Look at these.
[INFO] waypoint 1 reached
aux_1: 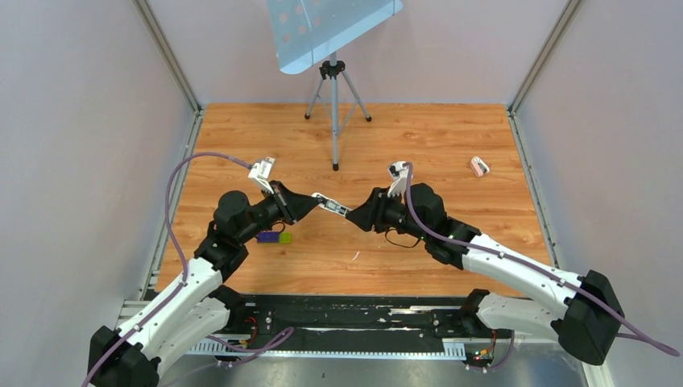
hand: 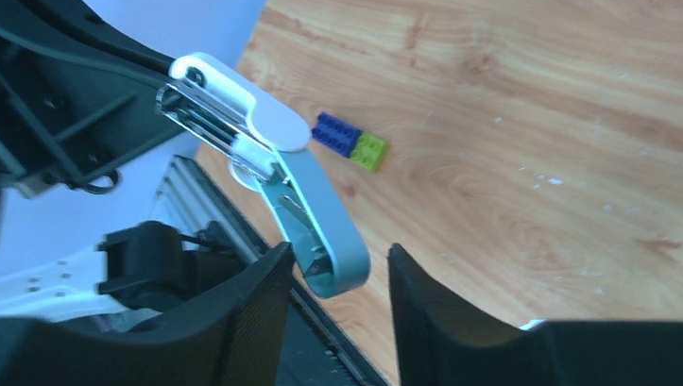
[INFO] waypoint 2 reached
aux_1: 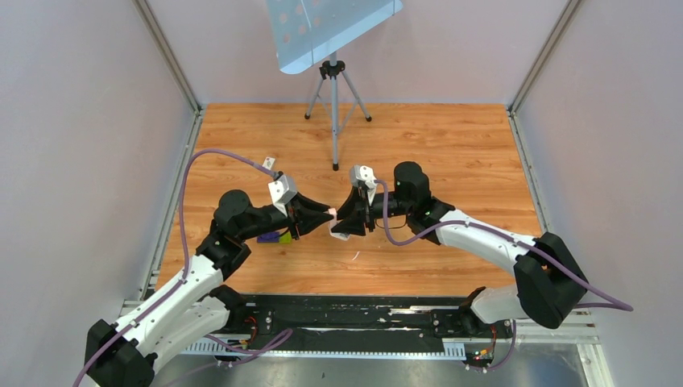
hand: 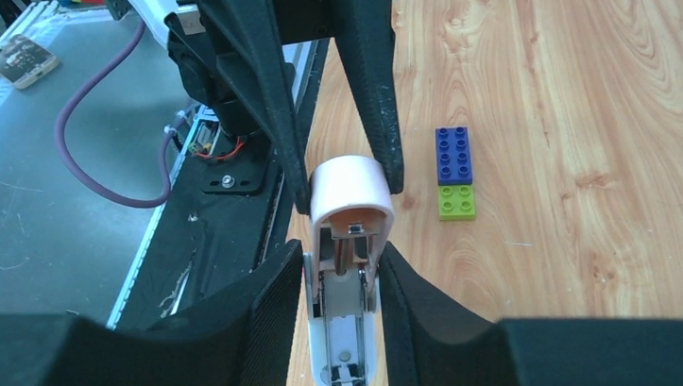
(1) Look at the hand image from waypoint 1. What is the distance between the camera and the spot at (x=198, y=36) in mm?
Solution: 656 millimeters.
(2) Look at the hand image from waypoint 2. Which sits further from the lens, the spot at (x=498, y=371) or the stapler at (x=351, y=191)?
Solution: The stapler at (x=351, y=191).
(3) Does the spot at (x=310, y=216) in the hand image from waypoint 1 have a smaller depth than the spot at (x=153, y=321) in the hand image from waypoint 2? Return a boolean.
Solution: True
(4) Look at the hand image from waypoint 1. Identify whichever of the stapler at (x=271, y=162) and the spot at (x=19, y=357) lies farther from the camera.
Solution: The stapler at (x=271, y=162).
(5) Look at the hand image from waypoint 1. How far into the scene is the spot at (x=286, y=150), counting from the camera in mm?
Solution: 155 millimeters.
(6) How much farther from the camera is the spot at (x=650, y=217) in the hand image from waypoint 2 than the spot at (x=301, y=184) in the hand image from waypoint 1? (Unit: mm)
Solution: 185 millimeters.
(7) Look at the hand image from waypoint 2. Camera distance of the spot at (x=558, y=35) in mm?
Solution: 474 millimeters.
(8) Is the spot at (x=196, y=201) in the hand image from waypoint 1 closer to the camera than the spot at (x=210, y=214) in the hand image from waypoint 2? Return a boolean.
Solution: False
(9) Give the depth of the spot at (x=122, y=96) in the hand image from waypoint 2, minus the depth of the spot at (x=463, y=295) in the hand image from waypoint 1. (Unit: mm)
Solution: 261 millimeters.
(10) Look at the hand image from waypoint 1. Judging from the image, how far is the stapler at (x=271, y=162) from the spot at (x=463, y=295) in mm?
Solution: 218 millimeters.
